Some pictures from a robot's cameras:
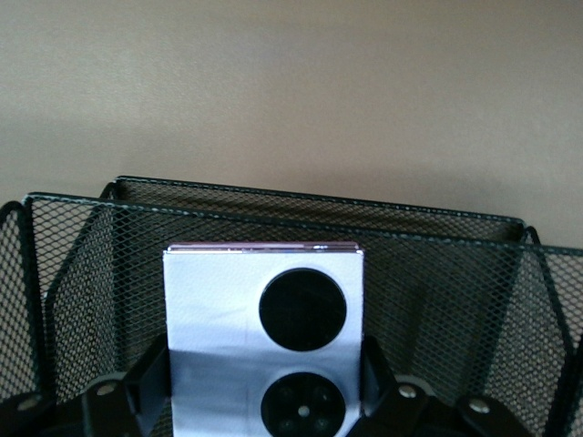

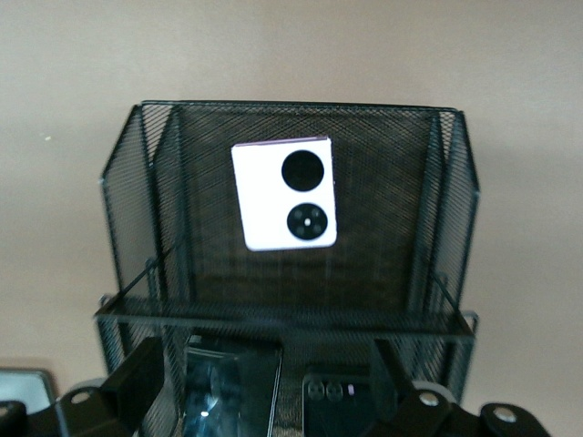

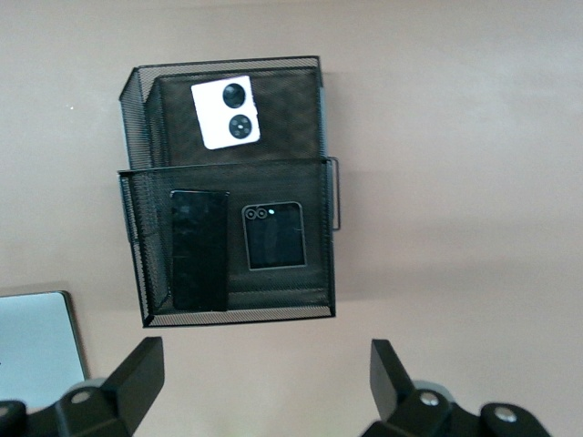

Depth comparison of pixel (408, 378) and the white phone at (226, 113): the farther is the white phone at (226, 113).
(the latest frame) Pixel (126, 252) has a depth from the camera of 58.4 cm.
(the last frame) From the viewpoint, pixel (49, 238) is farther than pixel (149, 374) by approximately 44.4 cm.
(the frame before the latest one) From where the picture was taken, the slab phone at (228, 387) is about 26.2 cm away.
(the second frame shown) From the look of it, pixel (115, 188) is 24.5 cm from the camera.
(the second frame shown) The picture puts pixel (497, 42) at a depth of 30.0 cm.
